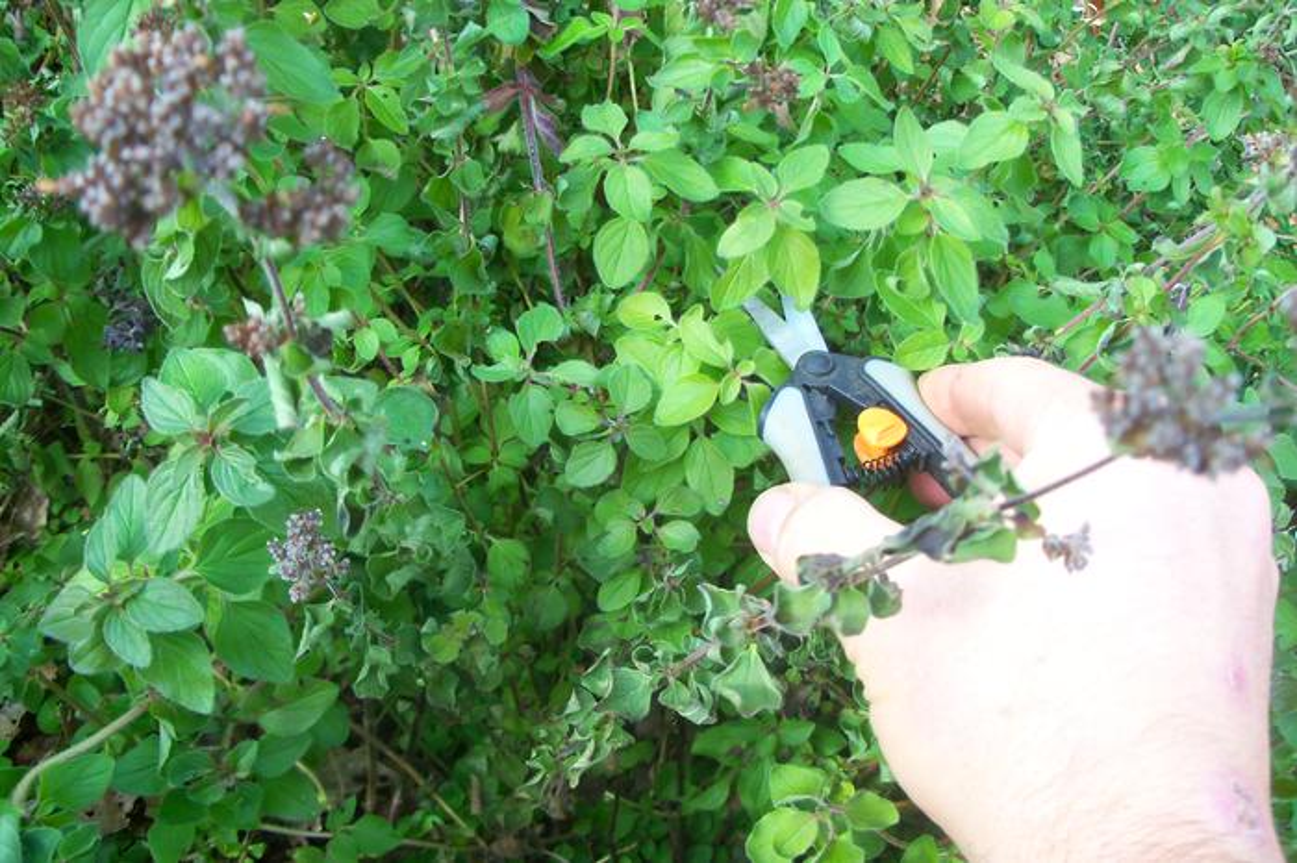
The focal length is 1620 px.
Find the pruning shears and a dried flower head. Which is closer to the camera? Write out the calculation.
Pruning shears: at (851, 389), depth ≈ 45.1 cm
Dried flower head: at (163, 126), depth ≈ 28.9 cm
Depths: 28.9 < 45.1
Closer to the camera: dried flower head
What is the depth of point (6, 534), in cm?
64.9
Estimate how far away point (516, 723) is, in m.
0.557
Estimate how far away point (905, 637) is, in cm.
38.3
